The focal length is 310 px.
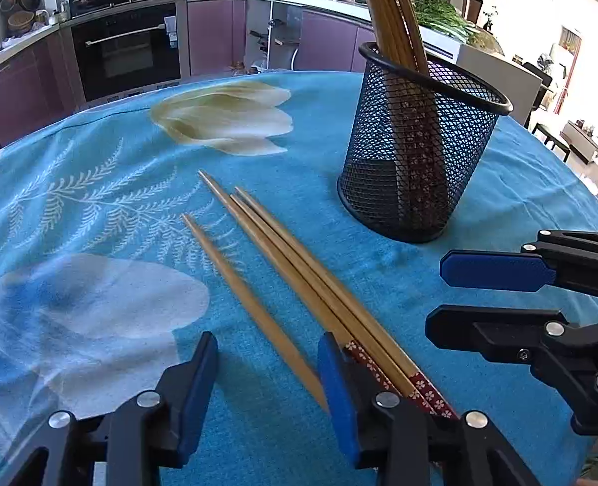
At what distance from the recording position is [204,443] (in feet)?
0.303

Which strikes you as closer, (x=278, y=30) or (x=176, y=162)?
(x=176, y=162)

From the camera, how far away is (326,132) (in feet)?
0.821

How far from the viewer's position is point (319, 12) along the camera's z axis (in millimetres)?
991

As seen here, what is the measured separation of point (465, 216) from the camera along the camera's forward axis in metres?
0.204

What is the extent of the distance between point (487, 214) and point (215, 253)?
202 millimetres

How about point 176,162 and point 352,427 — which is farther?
point 176,162

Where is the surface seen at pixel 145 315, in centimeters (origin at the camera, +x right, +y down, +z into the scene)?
(-6.9, 3.2, 12.4)

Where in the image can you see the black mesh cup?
(419,155)

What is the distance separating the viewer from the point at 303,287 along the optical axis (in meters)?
0.143

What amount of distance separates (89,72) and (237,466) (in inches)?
95.67

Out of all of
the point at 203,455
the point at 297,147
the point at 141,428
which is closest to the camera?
the point at 141,428

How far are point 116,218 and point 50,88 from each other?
192.3cm

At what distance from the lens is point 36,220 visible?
146 millimetres

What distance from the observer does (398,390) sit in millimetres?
113

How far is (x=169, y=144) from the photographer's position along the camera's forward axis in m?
0.211

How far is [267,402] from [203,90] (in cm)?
26.6

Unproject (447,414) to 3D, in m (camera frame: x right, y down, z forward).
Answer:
(0.066, 0.071, 0.106)
